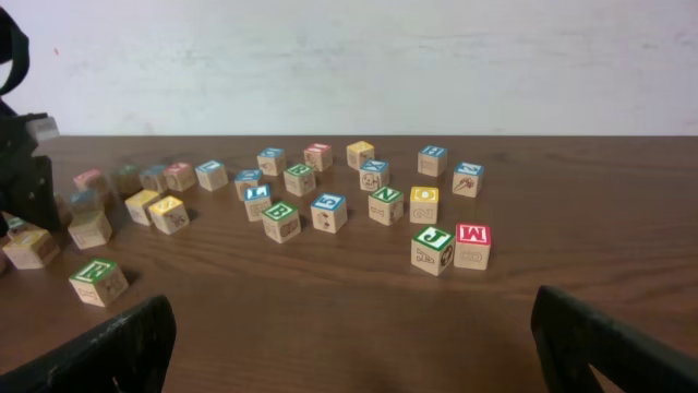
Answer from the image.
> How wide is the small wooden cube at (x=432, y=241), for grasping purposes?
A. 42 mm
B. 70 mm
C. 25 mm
A. 42 mm
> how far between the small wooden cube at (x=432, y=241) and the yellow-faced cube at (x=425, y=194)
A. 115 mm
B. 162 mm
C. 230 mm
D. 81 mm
D. 81 mm
